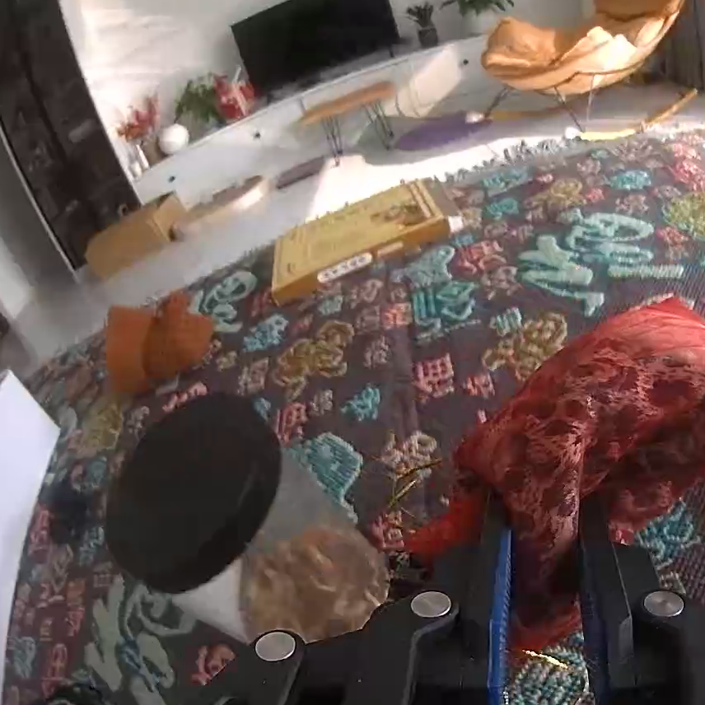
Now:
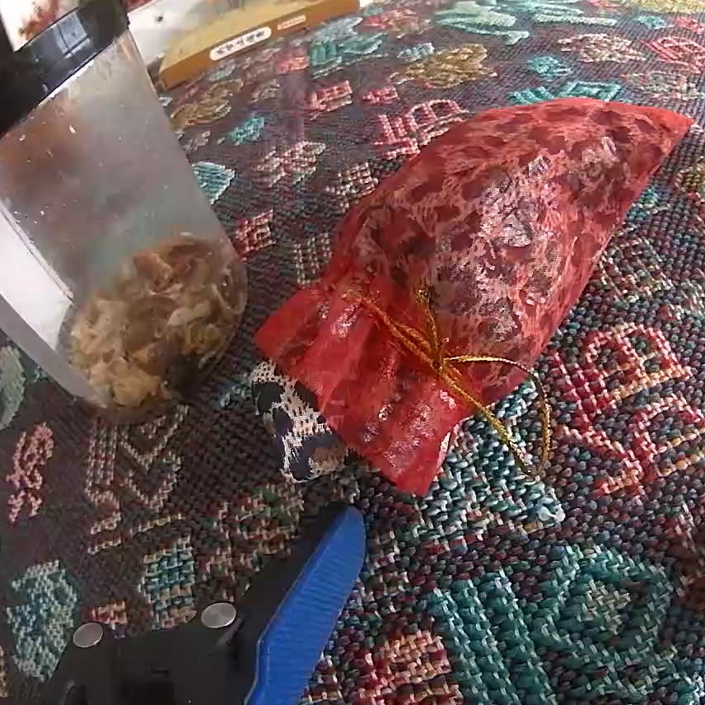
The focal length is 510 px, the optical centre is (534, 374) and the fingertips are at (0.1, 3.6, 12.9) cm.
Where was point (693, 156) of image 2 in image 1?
out of view
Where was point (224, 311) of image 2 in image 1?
[374, 605]
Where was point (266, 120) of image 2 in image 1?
[381, 394]
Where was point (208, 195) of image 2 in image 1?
[343, 481]
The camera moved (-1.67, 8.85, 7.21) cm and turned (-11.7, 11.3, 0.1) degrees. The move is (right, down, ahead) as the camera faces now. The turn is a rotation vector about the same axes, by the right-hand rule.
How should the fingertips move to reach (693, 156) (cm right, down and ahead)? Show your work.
In image 1: out of view, so can't triangulate
Depth ≈ 18.3 cm
Right of the camera ≈ 6.4 cm
Down from the camera ≈ -8.7 cm
Offset = (right, down, depth) - fingertips = (6.4, -8.7, 18.3) - (0.1, 3.6, 12.9) = (6.3, -12.3, 5.4) cm
Between the fingers? no
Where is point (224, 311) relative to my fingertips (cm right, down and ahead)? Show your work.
In image 1: (374, 605)
Lens distortion: too large to triangulate
Depth ≈ 14.2 cm
Right of the camera ≈ -10.0 cm
Down from the camera ≈ -2.0 cm
Offset = (right, down, depth) - fingertips = (-10.0, -2.0, 14.2) - (0.1, 3.6, 12.9) = (-10.1, -5.6, 1.3) cm
Between the fingers? no
